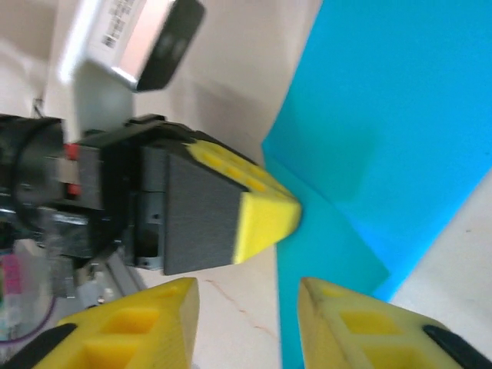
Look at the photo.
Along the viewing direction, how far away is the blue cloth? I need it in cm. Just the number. 12.8
